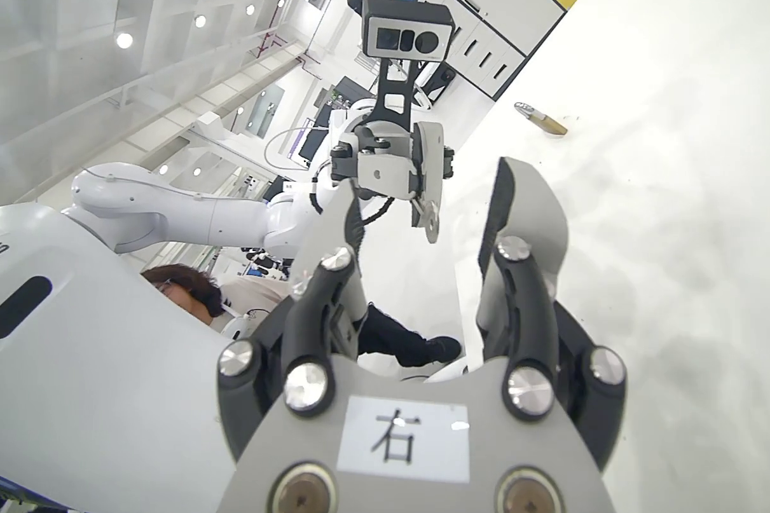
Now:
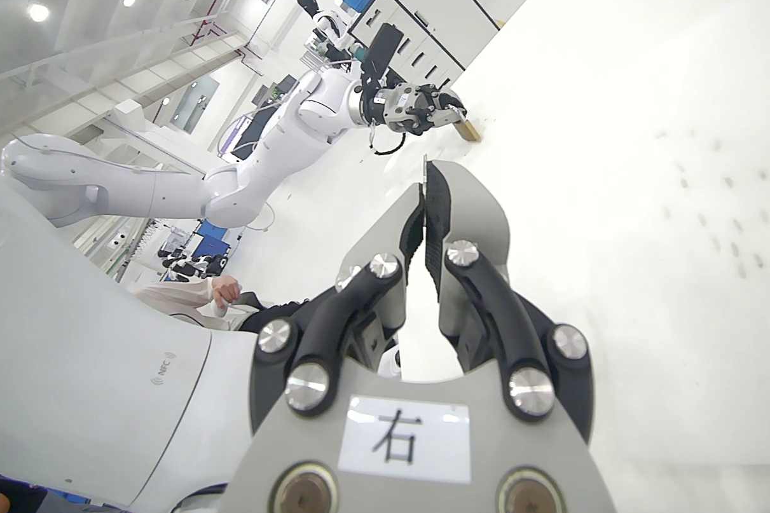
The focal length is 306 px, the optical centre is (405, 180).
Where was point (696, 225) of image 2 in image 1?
out of view
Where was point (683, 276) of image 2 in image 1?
out of view
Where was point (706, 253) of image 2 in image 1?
out of view
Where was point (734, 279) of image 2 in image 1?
out of view
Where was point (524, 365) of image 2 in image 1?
on the gripper
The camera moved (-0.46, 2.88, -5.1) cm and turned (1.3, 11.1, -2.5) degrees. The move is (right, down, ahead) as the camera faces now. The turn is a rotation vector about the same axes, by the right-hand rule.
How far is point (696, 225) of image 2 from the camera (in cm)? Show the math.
Same point in image 1: out of view, so can't triangulate
Depth ≈ 18.8 cm
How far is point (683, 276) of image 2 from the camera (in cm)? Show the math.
Same point in image 1: out of view, so can't triangulate
Depth ≈ 18.0 cm
